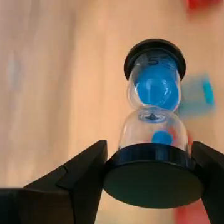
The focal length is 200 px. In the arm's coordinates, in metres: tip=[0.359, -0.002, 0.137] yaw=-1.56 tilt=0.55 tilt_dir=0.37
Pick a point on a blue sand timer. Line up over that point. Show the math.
Blue sand timer: at (154, 125)
Where the gripper would land: (148, 149)
Gap right in the picture ~ 0.005 m
Gap up in the picture ~ 0.011 m
Picture right, in the arm's axes = (cos(yaw), sin(yaw)) = (cos(-1.56), sin(-1.56)) = (0.011, -1.000)
Picture up, in the arm's axes = (-sin(yaw), cos(yaw)) = (1.000, 0.011)
Move = gap right * picture right + gap up * picture up = 0.005 * (0.011, -1.000) + 0.011 * (1.000, 0.011) = (0.011, -0.005) m
Target = tip + move = (0.359, -0.002) + (0.011, -0.005) = (0.370, -0.007) m
Distance to move = sqrt(0.011**2 + (-0.005)**2) = 0.012 m
Lined up before the move (within 0.02 m)? 0.012 < 0.02, so yes
